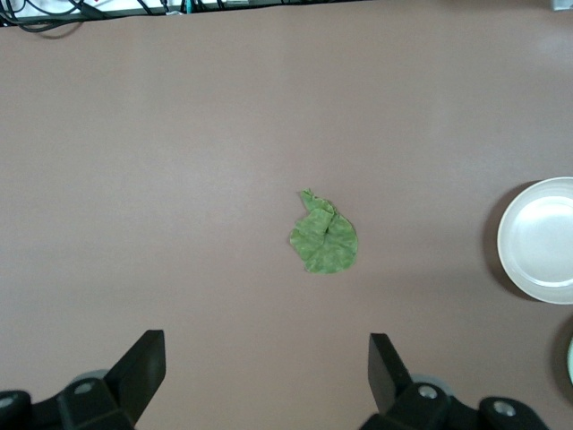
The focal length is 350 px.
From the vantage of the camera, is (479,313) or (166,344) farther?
(166,344)

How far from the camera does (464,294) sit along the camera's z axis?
57.1 centimetres

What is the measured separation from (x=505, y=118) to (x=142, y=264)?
66.1 centimetres

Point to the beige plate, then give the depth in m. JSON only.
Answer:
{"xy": [542, 241], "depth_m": 0.549}

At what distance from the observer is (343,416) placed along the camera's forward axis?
0.593 meters

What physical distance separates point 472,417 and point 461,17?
2.107 ft

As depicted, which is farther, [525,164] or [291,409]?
[291,409]

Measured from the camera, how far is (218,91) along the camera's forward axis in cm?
59.7

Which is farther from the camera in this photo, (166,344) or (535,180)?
(166,344)

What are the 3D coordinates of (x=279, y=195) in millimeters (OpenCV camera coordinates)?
(-16, -39, 593)

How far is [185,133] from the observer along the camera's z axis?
60.3cm

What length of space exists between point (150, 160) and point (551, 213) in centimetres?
67.0

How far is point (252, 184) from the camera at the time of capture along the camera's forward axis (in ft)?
1.955

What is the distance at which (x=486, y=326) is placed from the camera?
570 millimetres

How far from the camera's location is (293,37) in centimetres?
58.4

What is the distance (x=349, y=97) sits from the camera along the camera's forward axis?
57.9cm

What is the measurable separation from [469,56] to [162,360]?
63.0 cm

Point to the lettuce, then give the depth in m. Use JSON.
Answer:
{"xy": [324, 241], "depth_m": 0.584}

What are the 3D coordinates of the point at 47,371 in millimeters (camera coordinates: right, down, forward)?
(-448, 282, 636)
